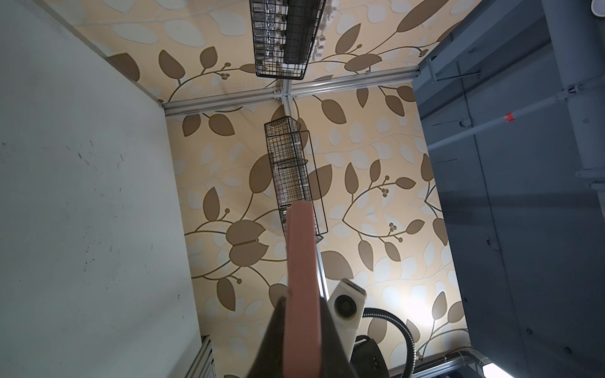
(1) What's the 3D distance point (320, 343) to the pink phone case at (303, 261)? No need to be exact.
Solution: 3 centimeters
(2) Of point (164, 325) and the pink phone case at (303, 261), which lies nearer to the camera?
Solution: the pink phone case at (303, 261)
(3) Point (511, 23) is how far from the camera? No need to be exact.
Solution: 207 centimeters
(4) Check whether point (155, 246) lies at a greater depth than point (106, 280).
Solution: yes
